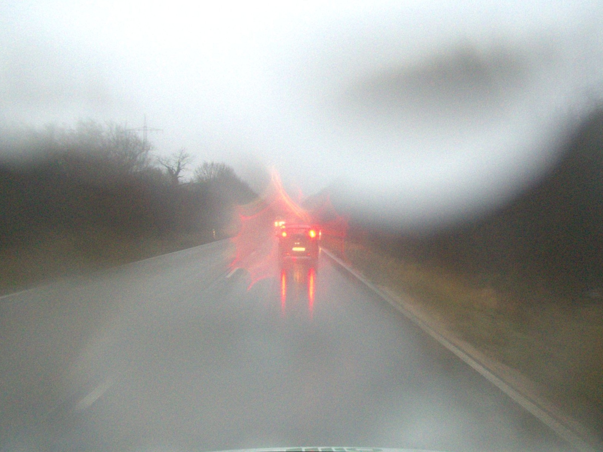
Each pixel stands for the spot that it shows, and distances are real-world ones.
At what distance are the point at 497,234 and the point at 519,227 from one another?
2612 millimetres

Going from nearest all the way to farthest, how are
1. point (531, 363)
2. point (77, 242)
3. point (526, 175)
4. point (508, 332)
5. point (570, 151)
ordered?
point (531, 363)
point (508, 332)
point (570, 151)
point (526, 175)
point (77, 242)

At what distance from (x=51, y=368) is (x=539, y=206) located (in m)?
14.3

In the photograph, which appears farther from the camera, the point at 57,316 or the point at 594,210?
the point at 594,210

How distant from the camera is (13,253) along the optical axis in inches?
815

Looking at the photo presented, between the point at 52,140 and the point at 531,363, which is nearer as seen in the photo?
the point at 531,363

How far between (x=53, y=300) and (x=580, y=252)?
13130 mm

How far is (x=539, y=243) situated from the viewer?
18.1m

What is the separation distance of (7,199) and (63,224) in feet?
15.1

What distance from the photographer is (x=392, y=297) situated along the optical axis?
529 inches

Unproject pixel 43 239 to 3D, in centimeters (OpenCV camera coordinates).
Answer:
(-1018, 50, 2405)

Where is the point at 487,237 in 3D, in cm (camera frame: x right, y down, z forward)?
(700, 41, 2283)

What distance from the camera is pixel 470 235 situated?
23.6 metres

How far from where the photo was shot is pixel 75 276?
16243 mm

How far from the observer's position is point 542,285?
16.9 metres

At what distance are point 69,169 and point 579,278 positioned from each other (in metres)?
22.0

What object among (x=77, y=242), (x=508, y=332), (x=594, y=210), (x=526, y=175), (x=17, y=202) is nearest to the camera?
(x=508, y=332)

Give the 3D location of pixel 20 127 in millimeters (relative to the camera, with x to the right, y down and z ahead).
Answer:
(-11151, -3731, 24141)

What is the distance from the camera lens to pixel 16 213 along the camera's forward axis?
21580 mm

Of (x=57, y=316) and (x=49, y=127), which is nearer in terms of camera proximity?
(x=57, y=316)

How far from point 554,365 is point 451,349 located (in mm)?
1566

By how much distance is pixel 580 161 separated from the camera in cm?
1828

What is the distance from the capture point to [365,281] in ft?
55.0
